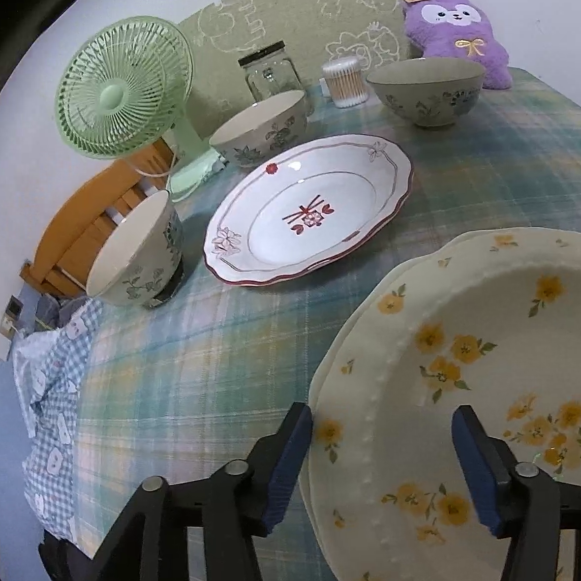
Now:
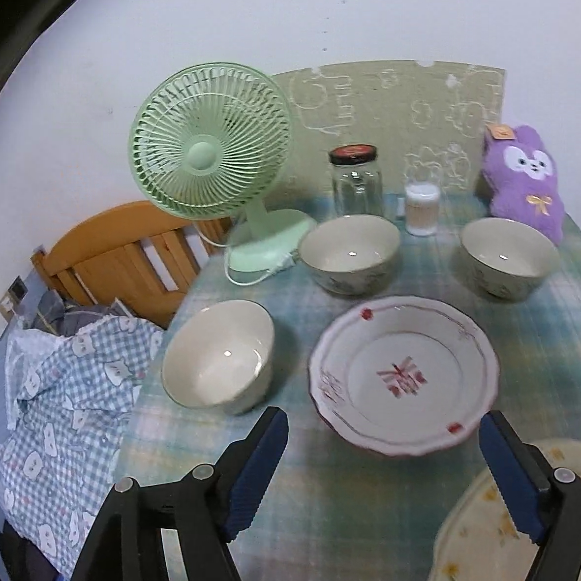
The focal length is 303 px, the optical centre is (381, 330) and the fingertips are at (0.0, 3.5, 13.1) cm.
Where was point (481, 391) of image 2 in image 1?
[390, 194]
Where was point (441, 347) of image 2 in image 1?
[352, 176]
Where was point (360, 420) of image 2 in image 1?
[249, 260]
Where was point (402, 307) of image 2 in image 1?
[309, 151]
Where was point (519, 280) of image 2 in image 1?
[433, 88]
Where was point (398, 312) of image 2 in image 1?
[304, 157]
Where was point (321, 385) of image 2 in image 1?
[214, 240]
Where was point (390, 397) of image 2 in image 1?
[292, 235]
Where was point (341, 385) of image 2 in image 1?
[241, 238]
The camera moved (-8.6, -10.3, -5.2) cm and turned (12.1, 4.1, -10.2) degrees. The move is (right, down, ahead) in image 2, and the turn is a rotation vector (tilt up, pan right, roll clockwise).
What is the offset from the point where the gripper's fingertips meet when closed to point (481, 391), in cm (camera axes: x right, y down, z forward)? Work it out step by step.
Match in image 1: (390, 194)
Lens distortion: too large to triangulate
Depth by eye: about 25.9 cm
Right of the camera: about 9.0 cm
Down from the camera: about 5.5 cm
Offset = (right, down, depth) - fingertips = (9.0, 5.5, 25.9) - (0.0, 3.5, 13.1) = (9.0, 2.0, 12.8) cm
Between the fingers? no
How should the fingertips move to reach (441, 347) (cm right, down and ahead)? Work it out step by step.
Match in image 1: (352, 176)
Lens distortion: too large to triangulate
Depth by eye: about 31.6 cm
Right of the camera = (x - centre x) * depth / focal length = (441 - 381) * 31.6 / 303 = 6.3 cm
Down from the camera = (y - centre y) * depth / focal length = (347 - 330) * 31.6 / 303 = 1.8 cm
Offset = (right, down, depth) - fingertips = (6.3, 1.8, 31.6) - (0.0, 3.5, 13.1) = (6.3, -1.7, 18.5) cm
Between the fingers? no
